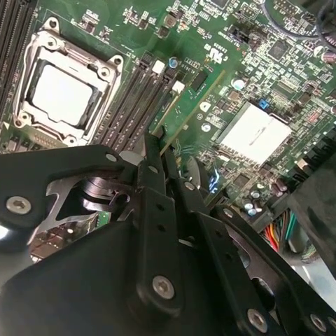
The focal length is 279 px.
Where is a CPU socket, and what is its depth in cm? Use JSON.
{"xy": [62, 91], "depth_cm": 23.2}
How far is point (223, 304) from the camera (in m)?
0.070
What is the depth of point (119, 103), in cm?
23.8
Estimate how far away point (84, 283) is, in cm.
6.5
